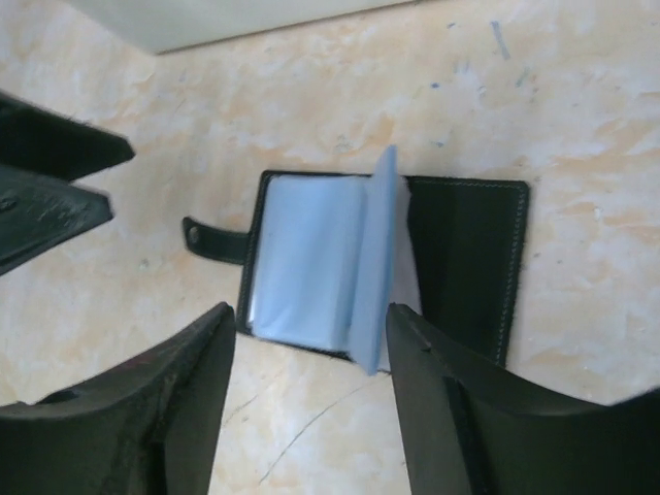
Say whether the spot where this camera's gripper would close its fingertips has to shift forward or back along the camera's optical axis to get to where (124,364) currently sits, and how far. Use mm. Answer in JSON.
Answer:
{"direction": "back", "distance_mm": 56}

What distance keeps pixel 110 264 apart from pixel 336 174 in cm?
19.9

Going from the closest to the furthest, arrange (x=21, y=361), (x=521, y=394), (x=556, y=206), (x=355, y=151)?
(x=521, y=394) < (x=556, y=206) < (x=355, y=151) < (x=21, y=361)

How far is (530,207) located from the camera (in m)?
0.215

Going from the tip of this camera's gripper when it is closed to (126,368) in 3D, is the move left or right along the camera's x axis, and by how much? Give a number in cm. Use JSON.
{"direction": "left", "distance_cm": 3.5}

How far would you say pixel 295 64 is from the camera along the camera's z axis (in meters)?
0.291

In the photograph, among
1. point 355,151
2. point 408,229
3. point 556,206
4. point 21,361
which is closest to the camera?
point 556,206

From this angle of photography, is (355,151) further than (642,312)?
Yes

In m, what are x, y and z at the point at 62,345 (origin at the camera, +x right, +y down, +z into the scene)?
(-0.217, 0.080, 0.356)

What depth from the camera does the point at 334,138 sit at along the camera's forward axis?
0.885 feet

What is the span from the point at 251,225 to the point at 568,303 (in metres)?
0.185

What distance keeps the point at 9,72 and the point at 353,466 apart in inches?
19.96

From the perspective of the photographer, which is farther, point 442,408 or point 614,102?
point 614,102

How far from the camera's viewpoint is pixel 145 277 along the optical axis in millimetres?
324

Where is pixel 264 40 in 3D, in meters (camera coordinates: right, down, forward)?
(-0.045, -0.142, 0.306)

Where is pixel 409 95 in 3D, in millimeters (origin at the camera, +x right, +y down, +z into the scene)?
(45, -86, 252)

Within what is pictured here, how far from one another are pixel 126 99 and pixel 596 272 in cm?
35.7

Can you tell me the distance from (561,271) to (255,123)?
8.09 inches

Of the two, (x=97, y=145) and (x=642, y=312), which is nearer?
(x=642, y=312)

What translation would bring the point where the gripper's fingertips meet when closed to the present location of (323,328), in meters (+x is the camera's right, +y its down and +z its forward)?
(0.002, 0.023, 0.094)

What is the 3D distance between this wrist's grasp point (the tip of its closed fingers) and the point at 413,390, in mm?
50

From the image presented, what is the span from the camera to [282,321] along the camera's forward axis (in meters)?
0.256

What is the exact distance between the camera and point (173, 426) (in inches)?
3.35

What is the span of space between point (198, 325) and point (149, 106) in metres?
0.287

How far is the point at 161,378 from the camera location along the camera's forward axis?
0.272 ft

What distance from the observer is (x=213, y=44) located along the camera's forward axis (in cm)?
32.8

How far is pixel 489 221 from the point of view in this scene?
22.0 cm
